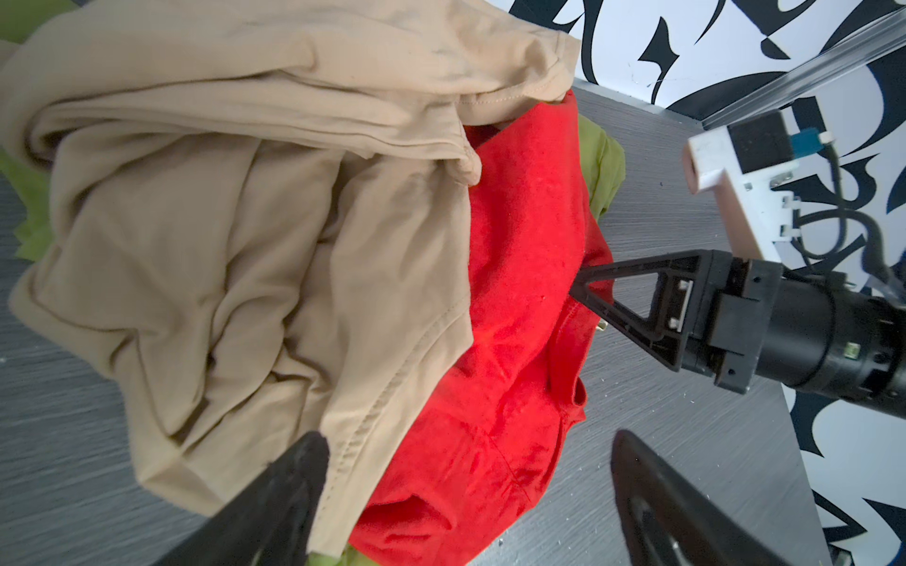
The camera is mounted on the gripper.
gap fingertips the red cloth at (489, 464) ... 162 millimetres
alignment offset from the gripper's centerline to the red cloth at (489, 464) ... right: 21 millimetres, down: 135 millimetres
